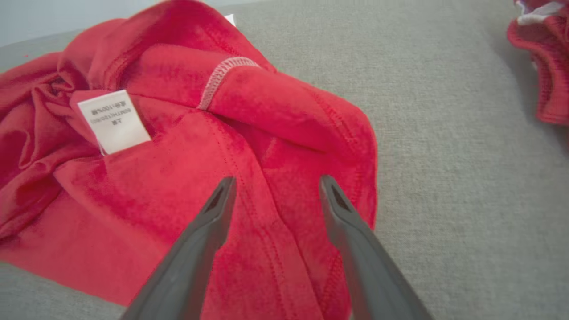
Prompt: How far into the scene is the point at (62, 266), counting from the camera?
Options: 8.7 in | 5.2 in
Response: 5.2 in

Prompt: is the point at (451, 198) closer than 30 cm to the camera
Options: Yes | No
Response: Yes

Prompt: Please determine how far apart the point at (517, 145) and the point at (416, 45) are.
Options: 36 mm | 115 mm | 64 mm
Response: 115 mm

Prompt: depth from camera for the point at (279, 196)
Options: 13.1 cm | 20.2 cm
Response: 13.1 cm

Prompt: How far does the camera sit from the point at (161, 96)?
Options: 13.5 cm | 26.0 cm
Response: 13.5 cm

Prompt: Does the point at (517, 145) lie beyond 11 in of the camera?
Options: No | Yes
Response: No

